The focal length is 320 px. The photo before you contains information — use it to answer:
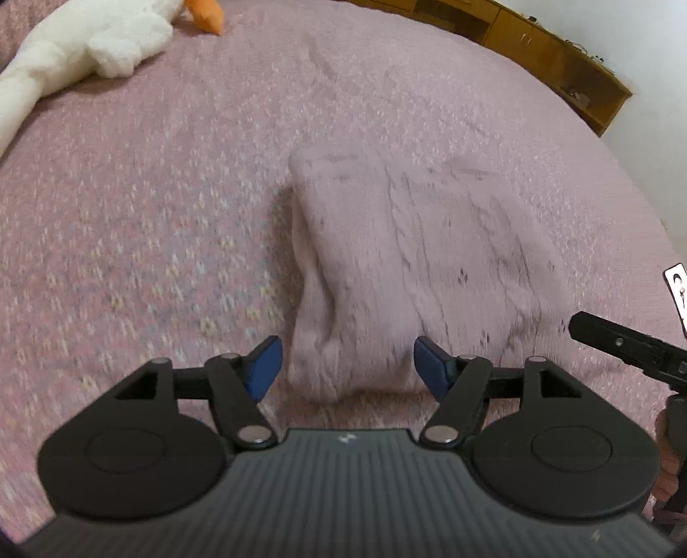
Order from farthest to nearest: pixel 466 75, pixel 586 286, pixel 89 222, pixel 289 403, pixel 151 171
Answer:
pixel 466 75, pixel 586 286, pixel 151 171, pixel 89 222, pixel 289 403

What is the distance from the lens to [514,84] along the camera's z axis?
0.84m

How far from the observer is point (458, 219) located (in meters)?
0.22

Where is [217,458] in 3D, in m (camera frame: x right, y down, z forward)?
(-0.026, 0.038, 0.050)

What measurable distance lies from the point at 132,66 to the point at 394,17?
1249mm

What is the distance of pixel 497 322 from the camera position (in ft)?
0.59

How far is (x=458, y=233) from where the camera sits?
0.22 metres

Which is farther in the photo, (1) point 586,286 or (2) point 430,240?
(1) point 586,286

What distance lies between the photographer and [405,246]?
0.20 metres

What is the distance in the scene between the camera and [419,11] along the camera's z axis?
178.7 centimetres

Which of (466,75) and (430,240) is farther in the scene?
(466,75)

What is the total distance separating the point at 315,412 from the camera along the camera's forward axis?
0.18 metres

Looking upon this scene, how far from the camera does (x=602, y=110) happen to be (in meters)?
1.56

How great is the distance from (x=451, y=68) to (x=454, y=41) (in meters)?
0.60

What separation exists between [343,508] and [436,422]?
0.03 metres

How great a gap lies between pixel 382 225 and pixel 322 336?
0.264 feet

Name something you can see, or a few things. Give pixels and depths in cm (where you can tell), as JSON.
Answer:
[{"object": "small pale pink cable-knit sweater", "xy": [404, 266]}, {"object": "pink flowered bedspread", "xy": [150, 215], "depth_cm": 22.4}]

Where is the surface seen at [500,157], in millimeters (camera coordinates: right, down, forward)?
(236, -168, 438)
